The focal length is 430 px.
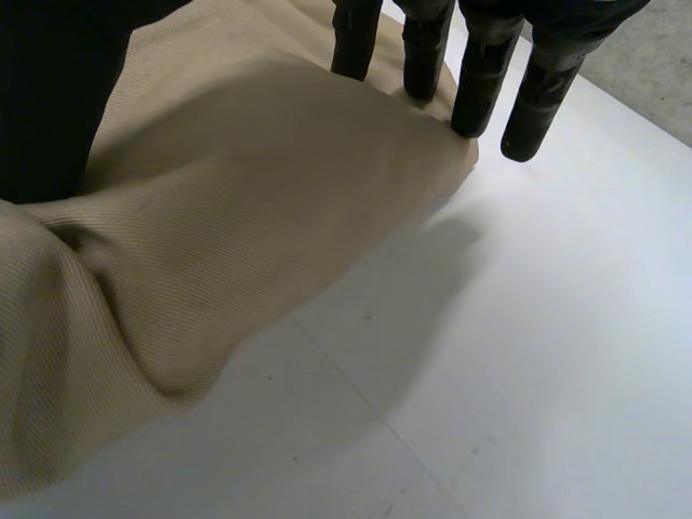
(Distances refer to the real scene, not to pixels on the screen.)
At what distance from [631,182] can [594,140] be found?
0.054 metres

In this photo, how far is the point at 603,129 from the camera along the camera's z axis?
417 millimetres

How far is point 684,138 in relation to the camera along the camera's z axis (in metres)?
0.470

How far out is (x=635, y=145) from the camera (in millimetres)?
415

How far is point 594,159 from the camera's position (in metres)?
0.368

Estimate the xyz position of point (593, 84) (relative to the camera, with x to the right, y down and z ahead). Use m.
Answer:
(0.293, -0.200, 0.492)

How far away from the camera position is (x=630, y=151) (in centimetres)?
40.3

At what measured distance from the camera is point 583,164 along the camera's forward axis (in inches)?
13.94

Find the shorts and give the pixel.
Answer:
(216, 227)

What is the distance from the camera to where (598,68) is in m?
0.497

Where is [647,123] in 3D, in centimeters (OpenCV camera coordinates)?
(33.5, -14.5, 46.4)

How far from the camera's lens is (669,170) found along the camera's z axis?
1.326ft
